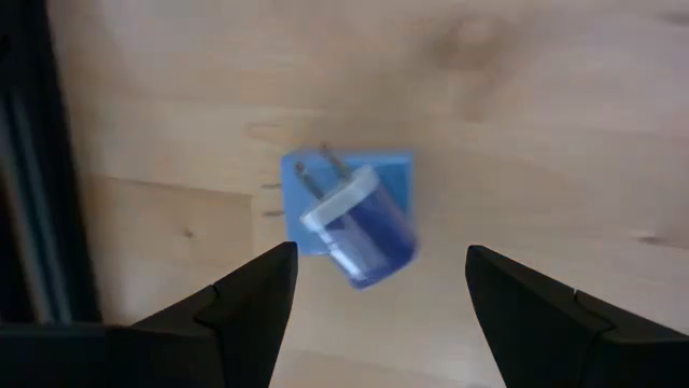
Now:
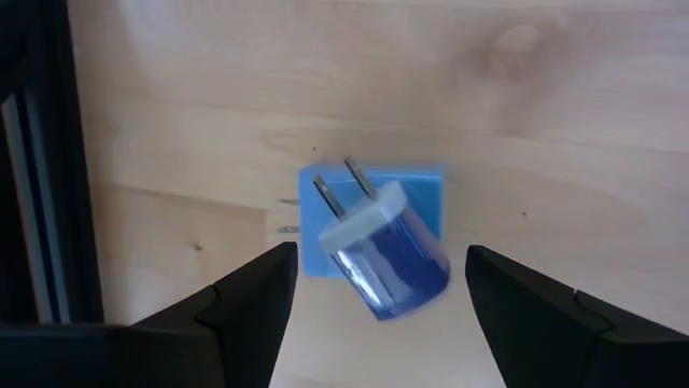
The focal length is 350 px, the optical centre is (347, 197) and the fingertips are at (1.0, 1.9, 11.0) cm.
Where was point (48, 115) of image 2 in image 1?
[36, 112]
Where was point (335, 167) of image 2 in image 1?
[313, 154]
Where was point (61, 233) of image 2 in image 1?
[54, 225]
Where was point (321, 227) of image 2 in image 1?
[302, 209]
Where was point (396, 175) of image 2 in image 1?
[368, 159]
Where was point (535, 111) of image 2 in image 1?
[493, 98]
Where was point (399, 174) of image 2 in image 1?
[371, 158]
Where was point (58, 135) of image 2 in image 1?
[46, 130]
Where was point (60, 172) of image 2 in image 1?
[50, 165]
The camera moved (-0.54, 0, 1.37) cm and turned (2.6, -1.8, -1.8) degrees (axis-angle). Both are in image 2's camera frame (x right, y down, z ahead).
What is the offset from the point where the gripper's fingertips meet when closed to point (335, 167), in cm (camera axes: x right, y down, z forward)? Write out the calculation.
Same point in image 1: (313, 154)
Lens distortion: small
Without the rotation = (313, 154) rotated by (-2.6, 1.8, 1.8) degrees = (325, 169)
Disparity in x = 325 − 335 = -10 px
Pixels from centre = 325 − 347 = -22 px
Depth = (focal length × move right − pixels from centre × move ahead) ÷ disparity = (350 × (-0.54) − (-22) × 1.37) ÷ (-10) = (-189 − (-30.14)) ÷ (-10) = -158.86 ÷ (-10) = 15.9 cm
Right of the camera = (x − centre x) × depth ÷ focal length = (335 − 347) × 15.9 ÷ 350 = -0.5 cm
Down from the camera = (y − centre y) × depth ÷ focal length = (167 − 197) × 15.9 ÷ 350 = -1.4 cm
From the fingertips = (right, down, depth) − fingertips = (-0.5, -1.4, 15.9) − (1.0, 1.9, 11.0) = (-1.5, -3.3, 4.9) cm
Would the fingertips close on that exact spot? no
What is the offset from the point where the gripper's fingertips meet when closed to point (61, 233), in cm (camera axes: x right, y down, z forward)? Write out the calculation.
Same point in image 1: (54, 225)
Lens distortion: small
Without the rotation = (54, 225) rotated by (-2.6, 1.8, 1.8) degrees = (70, 231)
Disparity in x = 70 − 61 = 9 px, too small to triangulate
Depth ≈ 19.3 cm
Right of the camera ≈ -16.0 cm
Down from the camera ≈ 2.0 cm
From the fingertips = (right, down, depth) − fingertips = (-16.0, 2.0, 19.3) − (1.0, 1.9, 11.0) = (-17.0, 0.1, 8.3) cm
Would the fingertips close on that exact spot? no
